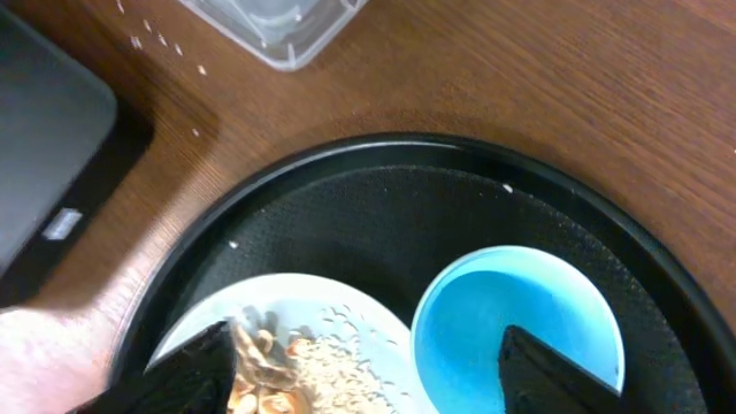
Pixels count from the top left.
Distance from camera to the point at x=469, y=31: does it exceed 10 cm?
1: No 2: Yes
2
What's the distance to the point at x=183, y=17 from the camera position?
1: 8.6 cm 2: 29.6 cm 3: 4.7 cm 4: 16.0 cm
2
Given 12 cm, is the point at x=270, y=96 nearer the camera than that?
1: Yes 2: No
2
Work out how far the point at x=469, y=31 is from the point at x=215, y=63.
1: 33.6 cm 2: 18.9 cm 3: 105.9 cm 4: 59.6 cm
2
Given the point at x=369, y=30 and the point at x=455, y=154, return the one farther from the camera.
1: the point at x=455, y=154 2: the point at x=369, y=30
2
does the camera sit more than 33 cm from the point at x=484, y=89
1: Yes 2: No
2
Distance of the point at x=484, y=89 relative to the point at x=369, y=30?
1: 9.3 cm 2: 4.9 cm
1
